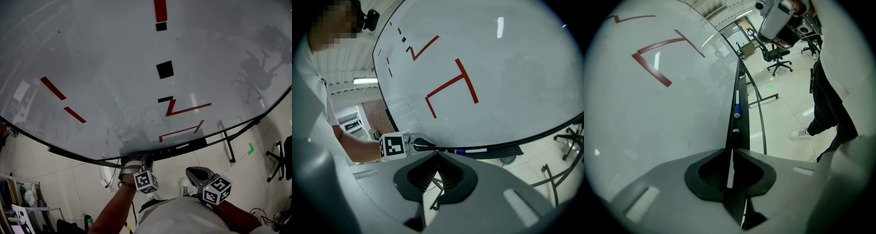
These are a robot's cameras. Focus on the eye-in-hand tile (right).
(1) please estimate depth for pixel column 698, row 110
Use cm. No need to be exact.
Solution: 10 cm
(2) I'm trying to tell which is farther from the camera, the blue cap seen at column 736, row 108 or pixel column 784, row 120.
Solution: pixel column 784, row 120
(3) Is pixel column 755, row 117 out past 200 cm from the camera?
Solution: no
(4) Tell me if pixel column 701, row 61 is nearer to the camera than 6 cm.
Solution: no
(5) What's the depth to pixel column 705, row 89 (cm)? No need to be exact.
Solution: 13 cm
